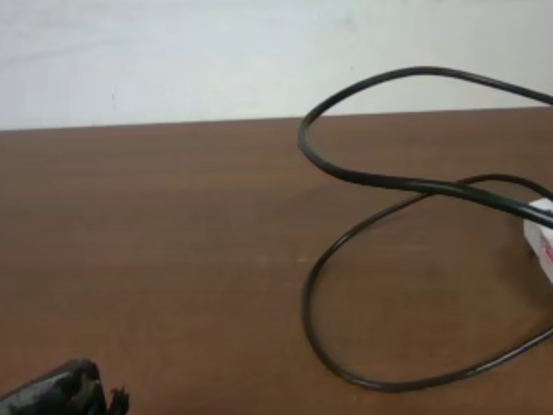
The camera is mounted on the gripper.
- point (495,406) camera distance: 0.286 meters.
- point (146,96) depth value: 0.673 meters.
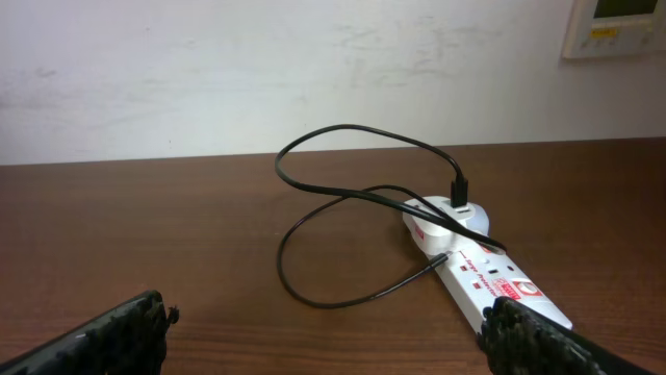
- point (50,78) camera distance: 0.594 meters.
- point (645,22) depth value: 0.488 meters.
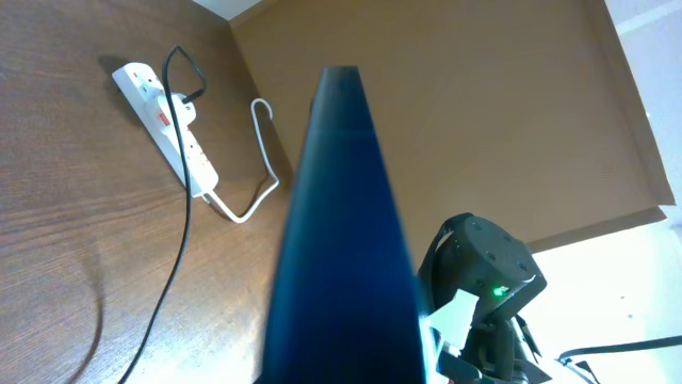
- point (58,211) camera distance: 0.339 meters.
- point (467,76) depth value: 0.815 meters.
